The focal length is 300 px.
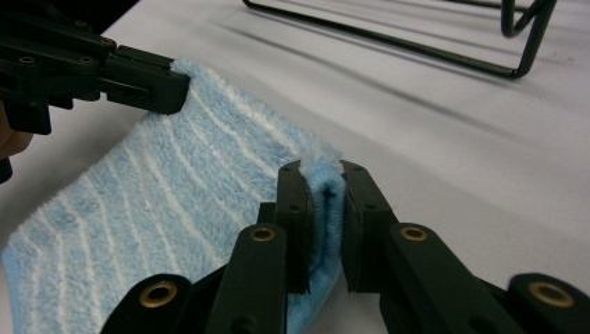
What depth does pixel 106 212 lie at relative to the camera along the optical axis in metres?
0.150

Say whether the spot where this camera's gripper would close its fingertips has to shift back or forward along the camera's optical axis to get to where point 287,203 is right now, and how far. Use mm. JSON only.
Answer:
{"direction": "back", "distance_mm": 34}

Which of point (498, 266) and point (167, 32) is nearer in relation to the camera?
point (498, 266)

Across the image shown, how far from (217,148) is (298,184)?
7.3cm

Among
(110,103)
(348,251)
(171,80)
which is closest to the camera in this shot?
(348,251)

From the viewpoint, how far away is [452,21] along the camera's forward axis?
0.154 metres

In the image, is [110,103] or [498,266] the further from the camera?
[110,103]

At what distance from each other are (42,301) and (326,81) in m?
0.162

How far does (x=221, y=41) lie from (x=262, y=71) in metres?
0.061

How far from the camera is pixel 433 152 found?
0.405 ft

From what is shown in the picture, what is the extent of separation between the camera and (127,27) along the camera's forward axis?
312 mm

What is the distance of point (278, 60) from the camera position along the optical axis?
0.191 meters

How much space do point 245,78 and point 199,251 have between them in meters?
0.121

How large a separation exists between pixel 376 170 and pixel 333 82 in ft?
0.198

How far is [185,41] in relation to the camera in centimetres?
25.0

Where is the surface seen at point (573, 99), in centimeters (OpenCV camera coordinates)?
(10.6, -2.6, 11.3)

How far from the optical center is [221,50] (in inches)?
8.71

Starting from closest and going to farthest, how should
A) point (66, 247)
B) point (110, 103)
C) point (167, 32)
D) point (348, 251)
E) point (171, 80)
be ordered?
point (348, 251) → point (66, 247) → point (171, 80) → point (110, 103) → point (167, 32)

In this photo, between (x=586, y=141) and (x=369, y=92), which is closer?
(x=586, y=141)

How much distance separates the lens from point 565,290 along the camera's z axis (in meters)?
0.055

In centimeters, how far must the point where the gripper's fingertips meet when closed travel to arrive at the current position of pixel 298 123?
5.7

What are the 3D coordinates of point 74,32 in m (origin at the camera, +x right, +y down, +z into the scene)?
(-0.118, -0.073, 0.162)

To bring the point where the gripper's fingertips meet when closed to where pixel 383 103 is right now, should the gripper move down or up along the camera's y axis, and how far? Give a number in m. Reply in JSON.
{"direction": "up", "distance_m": 0.039}

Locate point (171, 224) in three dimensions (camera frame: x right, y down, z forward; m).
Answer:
(-0.053, 0.025, 0.130)

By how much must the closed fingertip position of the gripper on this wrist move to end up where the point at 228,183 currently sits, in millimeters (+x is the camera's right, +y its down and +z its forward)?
(-37, -2, 18)

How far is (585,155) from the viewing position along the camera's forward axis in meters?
0.103

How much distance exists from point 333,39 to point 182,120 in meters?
0.100
